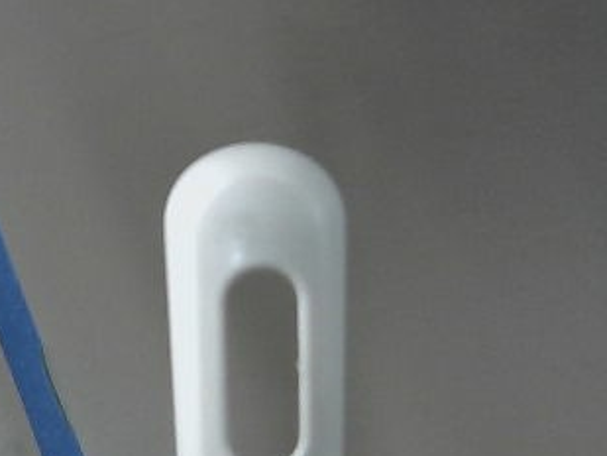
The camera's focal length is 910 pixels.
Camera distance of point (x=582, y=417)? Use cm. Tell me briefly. Measured from the camera, point (x=582, y=417) is 25.4 cm away.
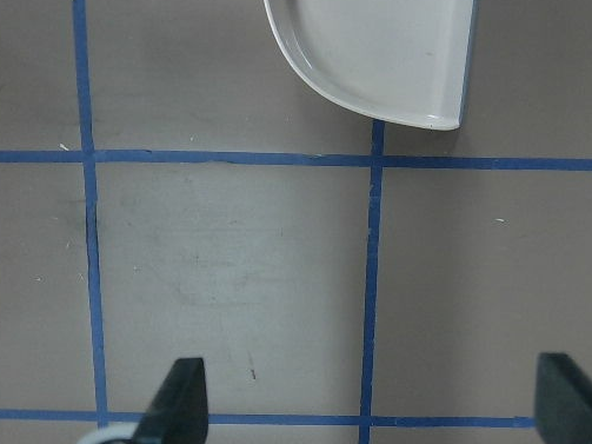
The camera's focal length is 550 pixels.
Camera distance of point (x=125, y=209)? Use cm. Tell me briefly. Measured from the camera, point (x=125, y=209) is 47.4 cm away.
